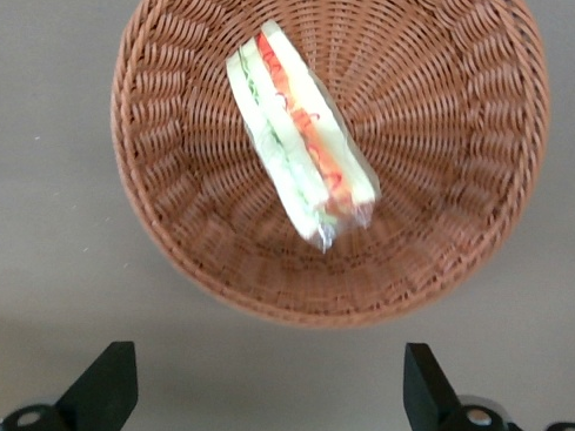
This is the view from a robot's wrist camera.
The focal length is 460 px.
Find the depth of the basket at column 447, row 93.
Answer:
32.8 cm.
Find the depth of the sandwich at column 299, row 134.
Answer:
26.2 cm.
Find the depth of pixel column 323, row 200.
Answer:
24.3 cm.
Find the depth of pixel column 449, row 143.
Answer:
33.9 cm.
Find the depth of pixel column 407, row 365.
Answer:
13.9 cm.
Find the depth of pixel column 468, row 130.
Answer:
33.5 cm.
